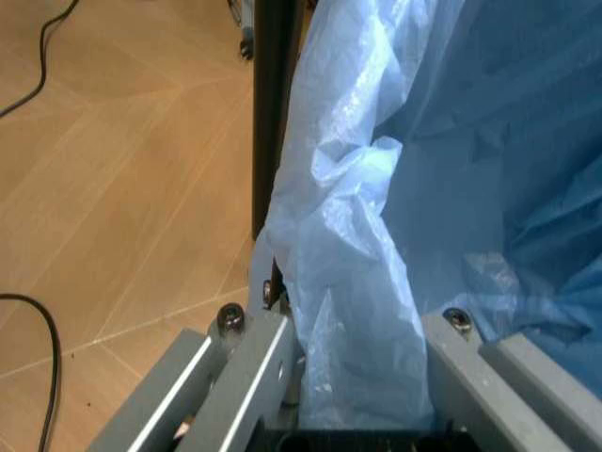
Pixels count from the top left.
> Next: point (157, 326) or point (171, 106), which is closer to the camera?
Point (157, 326)
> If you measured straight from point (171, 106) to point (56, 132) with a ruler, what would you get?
227 mm
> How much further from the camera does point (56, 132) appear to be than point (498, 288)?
408 mm
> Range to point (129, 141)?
629 mm
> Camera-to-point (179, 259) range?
550 mm
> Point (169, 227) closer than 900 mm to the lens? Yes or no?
Yes
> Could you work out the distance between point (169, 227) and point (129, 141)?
182 mm
